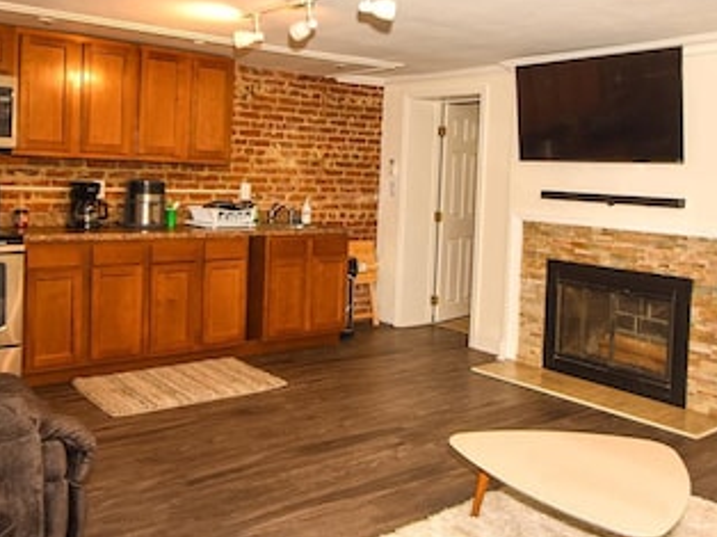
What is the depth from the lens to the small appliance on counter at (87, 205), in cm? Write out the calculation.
Edge pixels: (87, 179), (87, 231)
Physical span across the line of sight: about 35.9 cm
Apparent span = 231 - 179 = 52 px
Focal length: about 700 px
Depth = focal length * physical span / apparent span = 700 * 35.9 / 52 = 483.3 cm
